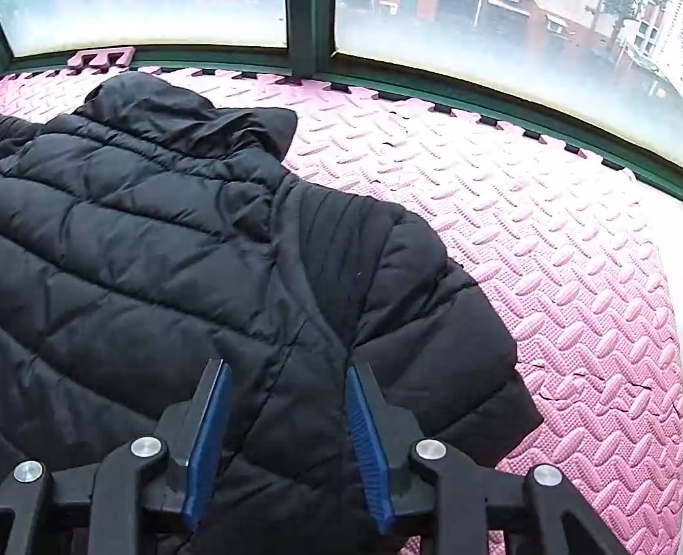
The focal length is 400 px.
Query: How far is the mat located at (545, 240) from where the picture was taken? I need it in inches. Number only.
Result: 10.2
Query: Tell me how far into the scene the jacket located at (103, 246) sits, measured from the camera. I need it in inches. Number only.
Result: 5.9
Query: What distance is the spot at pixel (565, 408) from the camera at? I need it in inches. Number only.
Result: 7.6
Query: Do you think the spot at pixel (42, 384) or the spot at pixel (574, 64) is closer to the camera?
Result: spot at pixel (42, 384)
